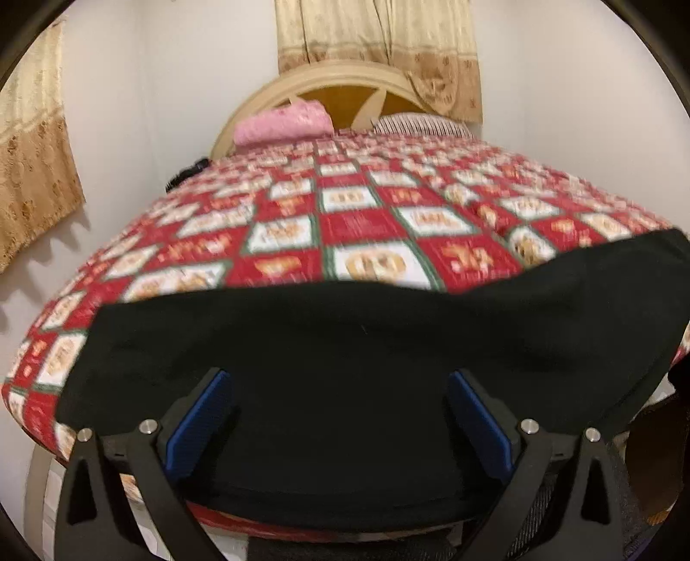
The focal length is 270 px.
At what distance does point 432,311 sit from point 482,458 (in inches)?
3.01

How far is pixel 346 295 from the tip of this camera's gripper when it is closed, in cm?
3.5

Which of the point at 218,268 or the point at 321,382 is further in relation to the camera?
the point at 218,268

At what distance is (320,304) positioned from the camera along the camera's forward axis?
5.18 inches

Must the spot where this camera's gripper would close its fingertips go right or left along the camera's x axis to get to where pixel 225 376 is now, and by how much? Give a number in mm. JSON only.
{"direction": "left", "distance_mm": 45}

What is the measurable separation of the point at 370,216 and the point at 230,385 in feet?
0.883

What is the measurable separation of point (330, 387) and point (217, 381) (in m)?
0.045

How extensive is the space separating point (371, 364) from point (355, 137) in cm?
130.1

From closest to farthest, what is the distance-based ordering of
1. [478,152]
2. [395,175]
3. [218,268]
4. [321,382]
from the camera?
[321,382] < [218,268] < [395,175] < [478,152]

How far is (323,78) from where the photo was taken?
1333 mm

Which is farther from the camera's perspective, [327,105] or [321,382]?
[327,105]

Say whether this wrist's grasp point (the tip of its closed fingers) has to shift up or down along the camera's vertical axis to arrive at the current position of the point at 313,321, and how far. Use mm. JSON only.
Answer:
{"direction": "up", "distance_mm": 22}

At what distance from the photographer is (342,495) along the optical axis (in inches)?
2.63

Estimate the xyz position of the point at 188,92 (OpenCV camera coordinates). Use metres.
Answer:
(-1.096, -1.479, 1.277)

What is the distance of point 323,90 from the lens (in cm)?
138.7

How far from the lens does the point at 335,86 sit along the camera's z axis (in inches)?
53.95

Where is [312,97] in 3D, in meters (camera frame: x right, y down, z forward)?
(-0.174, -1.324, 1.415)

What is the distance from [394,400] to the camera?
0.317 feet

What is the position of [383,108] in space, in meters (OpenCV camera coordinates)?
(0.311, -1.279, 1.473)

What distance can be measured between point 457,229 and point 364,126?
167.4 cm

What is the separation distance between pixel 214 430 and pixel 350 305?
8.5 centimetres

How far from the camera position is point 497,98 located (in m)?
1.356

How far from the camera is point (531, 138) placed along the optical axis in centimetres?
151.1

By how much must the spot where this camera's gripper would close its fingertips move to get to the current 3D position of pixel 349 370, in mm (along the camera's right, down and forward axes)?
(5, -3, -22)

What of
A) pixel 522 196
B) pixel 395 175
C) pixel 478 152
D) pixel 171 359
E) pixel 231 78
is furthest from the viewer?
pixel 231 78

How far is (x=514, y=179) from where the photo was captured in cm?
45.4

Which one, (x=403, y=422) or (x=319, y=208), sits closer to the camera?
(x=403, y=422)
